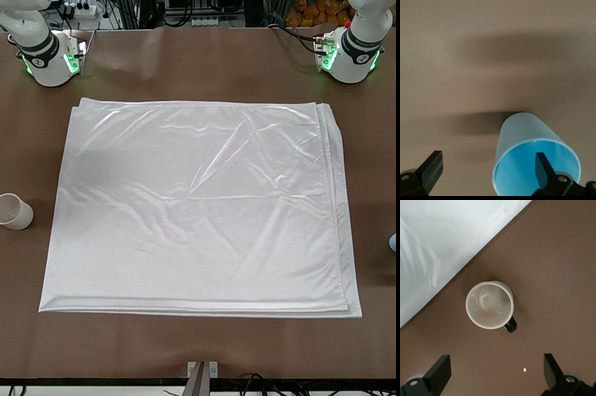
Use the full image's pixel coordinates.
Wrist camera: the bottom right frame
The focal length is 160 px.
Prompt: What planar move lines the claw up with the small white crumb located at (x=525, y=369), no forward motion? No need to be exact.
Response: 6 cm right, 16 cm down

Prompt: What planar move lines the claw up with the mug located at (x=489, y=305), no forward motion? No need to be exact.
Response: 3 cm left, 2 cm up

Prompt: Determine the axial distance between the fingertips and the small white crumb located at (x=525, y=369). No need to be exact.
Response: 24 cm

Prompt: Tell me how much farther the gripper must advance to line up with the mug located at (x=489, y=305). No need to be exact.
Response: 24 cm

